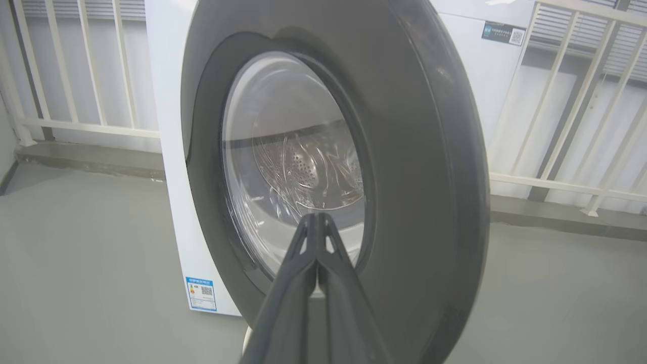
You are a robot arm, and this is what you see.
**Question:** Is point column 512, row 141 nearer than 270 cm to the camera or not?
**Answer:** Yes

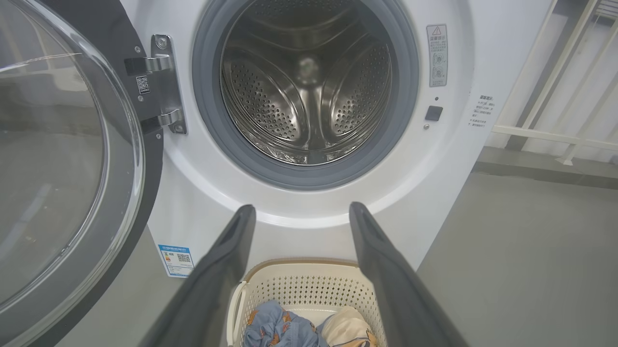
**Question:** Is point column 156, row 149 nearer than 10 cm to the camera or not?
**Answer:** No

